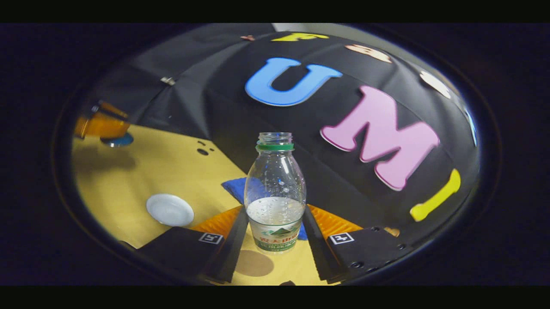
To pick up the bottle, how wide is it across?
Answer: roughly 5.6 centimetres
